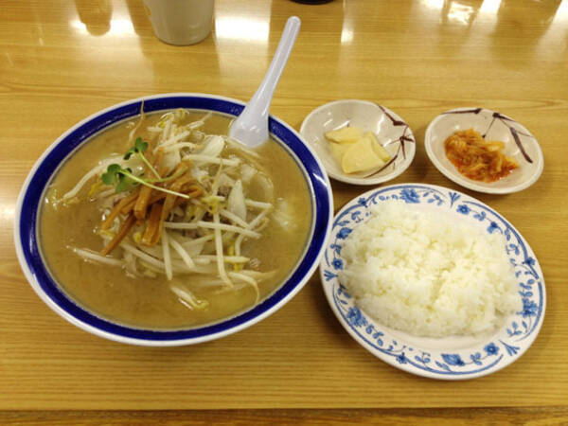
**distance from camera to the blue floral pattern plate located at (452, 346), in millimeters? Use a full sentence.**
The range from the camera to the blue floral pattern plate located at (452, 346) is 401 mm.

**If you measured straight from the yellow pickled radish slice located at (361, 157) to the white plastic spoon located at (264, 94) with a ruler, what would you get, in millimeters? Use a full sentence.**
Measured point to point, the yellow pickled radish slice located at (361, 157) and the white plastic spoon located at (264, 94) are 109 mm apart.

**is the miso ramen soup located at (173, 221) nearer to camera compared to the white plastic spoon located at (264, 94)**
yes

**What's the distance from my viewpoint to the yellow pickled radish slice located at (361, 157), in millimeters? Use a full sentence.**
Along the camera's viewing axis, the yellow pickled radish slice located at (361, 157) is 498 mm out.

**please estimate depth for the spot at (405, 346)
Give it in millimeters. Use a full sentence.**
The camera is separated from the spot at (405, 346) by 393 mm.

